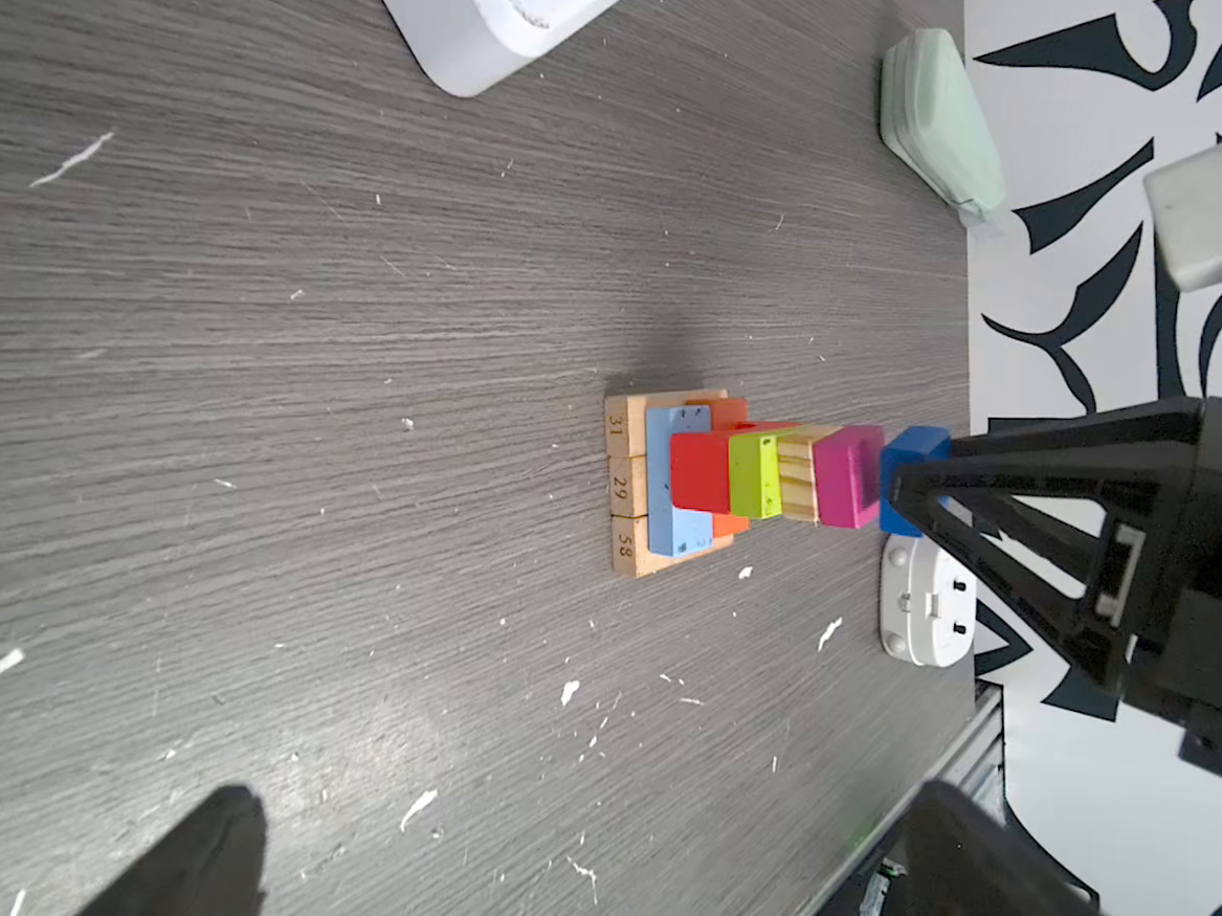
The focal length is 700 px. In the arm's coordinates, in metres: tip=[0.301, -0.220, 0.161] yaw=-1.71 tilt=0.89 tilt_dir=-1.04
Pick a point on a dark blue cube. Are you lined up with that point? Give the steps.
Dark blue cube: pixel (901, 506)
Where the gripper would land if it went straight down: (208, 636)
Gap right in the picture ≈ 0.171 m
Gap up in the picture ≈ 0.032 m
Picture right, in the arm's axes = (cos(yaw), sin(yaw)) = (cos(-1.71), sin(-1.71)) = (-0.139, -0.990)
Picture up, in the arm's axes = (-sin(yaw), cos(yaw)) = (0.990, -0.139)
Move = gap right × picture right + gap up × picture up = 0.171 × (-0.139, -0.990) + 0.032 × (0.990, -0.139) = (0.008, -0.174) m
Goal = tip + move = (0.301, -0.220) + (0.008, -0.174) = (0.309, -0.394) m
Distance to move = √(0.008² + (-0.174)²) = 0.174 m
Lined up (within 0.02 m)? 0.174 ≥ 0.02, so no
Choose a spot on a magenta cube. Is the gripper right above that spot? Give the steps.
Magenta cube: pixel (846, 478)
Where the gripper would land if it went straight down: (208, 636)
Gap right in the picture ≈ 0.179 m
Gap up in the picture ≈ 0.039 m
Picture right, in the arm's axes = (cos(yaw), sin(yaw)) = (cos(-1.71), sin(-1.71)) = (-0.139, -0.990)
Picture up, in the arm's axes = (-sin(yaw), cos(yaw)) = (0.990, -0.139)
Move = gap right × picture right + gap up × picture up = 0.179 × (-0.139, -0.990) + 0.039 × (0.990, -0.139) = (0.014, -0.183) m
Goal = tip + move = (0.301, -0.220) + (0.014, -0.183) = (0.315, -0.403) m
Distance to move = √(0.014² + (-0.183)²) = 0.184 m
Lined up (within 0.02 m)? 0.184 ≥ 0.02, so no
